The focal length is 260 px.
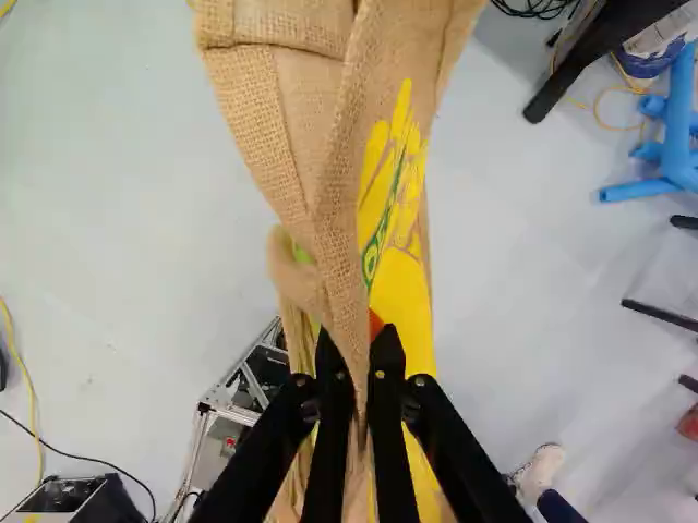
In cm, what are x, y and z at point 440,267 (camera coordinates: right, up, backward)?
(31.4, 2.0, -102.4)

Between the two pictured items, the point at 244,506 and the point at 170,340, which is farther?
the point at 170,340

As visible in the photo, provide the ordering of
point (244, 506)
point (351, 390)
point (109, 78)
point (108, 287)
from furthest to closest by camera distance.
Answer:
point (108, 287) → point (109, 78) → point (351, 390) → point (244, 506)

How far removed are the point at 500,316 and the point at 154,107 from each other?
152.7cm

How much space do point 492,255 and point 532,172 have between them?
321 millimetres

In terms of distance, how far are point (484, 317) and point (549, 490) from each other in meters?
0.795

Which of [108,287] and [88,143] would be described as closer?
[88,143]

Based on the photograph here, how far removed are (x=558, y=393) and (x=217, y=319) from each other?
4.946ft

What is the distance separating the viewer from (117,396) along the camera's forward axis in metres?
1.175

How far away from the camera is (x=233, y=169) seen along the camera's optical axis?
0.962 m

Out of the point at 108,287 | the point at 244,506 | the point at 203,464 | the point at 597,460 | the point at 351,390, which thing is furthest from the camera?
the point at 597,460

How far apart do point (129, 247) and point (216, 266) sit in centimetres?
35.7

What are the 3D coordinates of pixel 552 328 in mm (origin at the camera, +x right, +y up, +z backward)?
(788, -229, -1067)

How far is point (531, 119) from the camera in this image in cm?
87.8

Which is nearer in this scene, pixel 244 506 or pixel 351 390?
pixel 244 506

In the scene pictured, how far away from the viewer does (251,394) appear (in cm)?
59.5

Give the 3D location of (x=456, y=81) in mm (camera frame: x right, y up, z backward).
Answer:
(324, 643, -870)

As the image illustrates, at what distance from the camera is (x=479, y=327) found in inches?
42.42

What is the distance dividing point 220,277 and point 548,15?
4.838 feet

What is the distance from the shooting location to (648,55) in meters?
0.746

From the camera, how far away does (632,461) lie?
3.975 feet

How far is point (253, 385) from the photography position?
24.08 inches

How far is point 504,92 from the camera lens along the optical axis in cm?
87.5
